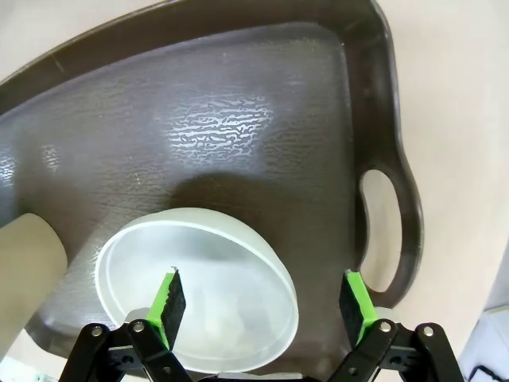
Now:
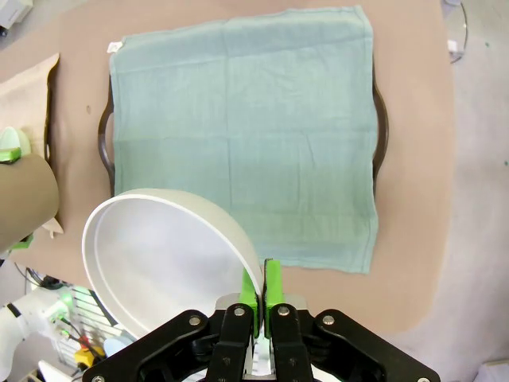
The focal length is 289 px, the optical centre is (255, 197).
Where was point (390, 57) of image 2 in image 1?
[425, 57]
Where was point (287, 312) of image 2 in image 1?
on the gripper
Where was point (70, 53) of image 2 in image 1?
out of view
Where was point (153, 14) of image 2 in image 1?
out of view
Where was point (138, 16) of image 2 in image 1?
out of view
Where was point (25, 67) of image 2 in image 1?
out of view
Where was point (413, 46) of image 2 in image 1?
[469, 29]
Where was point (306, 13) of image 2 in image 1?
out of view
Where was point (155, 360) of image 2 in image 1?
on the gripper
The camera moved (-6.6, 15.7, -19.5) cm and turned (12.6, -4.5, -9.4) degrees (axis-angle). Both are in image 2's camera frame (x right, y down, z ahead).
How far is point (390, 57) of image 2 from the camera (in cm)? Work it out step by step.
Match in image 1: (425, 57)
Lens distortion: too large to triangulate
Estimated depth ≈ 33.1 cm
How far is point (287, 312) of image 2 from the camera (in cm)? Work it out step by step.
Match in image 1: it moves with the camera, so can't triangulate
Estimated depth ≈ 10.3 cm
